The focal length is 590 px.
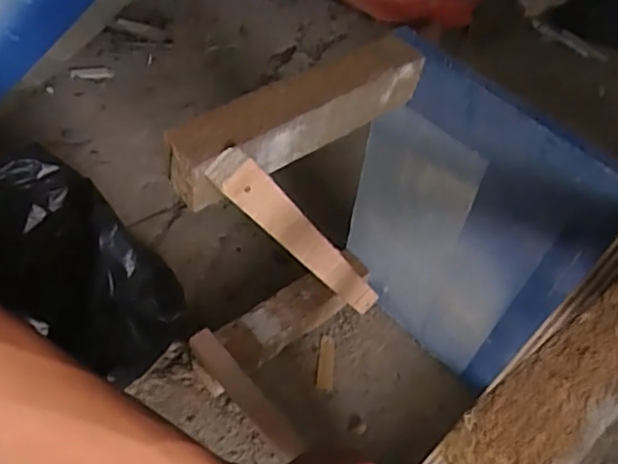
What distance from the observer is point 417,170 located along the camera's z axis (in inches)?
19.76

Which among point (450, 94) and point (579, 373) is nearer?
point (579, 373)

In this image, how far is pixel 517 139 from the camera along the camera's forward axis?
41.0 cm

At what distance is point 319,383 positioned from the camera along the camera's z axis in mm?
573

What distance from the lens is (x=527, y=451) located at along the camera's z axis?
23.7 cm

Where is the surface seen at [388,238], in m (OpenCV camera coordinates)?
(0.077, 0.007, 0.581)

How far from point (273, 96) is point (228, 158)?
6.8cm

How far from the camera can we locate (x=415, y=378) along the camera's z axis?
0.586 meters

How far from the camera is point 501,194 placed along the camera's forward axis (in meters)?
0.444

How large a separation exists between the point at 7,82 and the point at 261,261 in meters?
0.388

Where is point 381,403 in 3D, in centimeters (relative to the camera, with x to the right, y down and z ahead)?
(6.9, 16.2, 56.4)

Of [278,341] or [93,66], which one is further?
[93,66]

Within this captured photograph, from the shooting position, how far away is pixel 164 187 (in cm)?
73.2

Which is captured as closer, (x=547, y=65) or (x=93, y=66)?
(x=93, y=66)

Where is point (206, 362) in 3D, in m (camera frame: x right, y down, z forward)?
(-0.093, 0.118, 0.536)

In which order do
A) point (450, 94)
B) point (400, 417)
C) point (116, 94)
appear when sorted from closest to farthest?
point (450, 94), point (400, 417), point (116, 94)

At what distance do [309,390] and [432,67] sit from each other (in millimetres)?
313

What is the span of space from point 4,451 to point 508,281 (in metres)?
0.371

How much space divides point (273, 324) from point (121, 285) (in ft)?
0.478

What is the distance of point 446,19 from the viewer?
1.048m

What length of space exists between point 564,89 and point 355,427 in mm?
696

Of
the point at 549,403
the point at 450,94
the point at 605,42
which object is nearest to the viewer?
the point at 549,403

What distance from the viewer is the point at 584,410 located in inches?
9.98
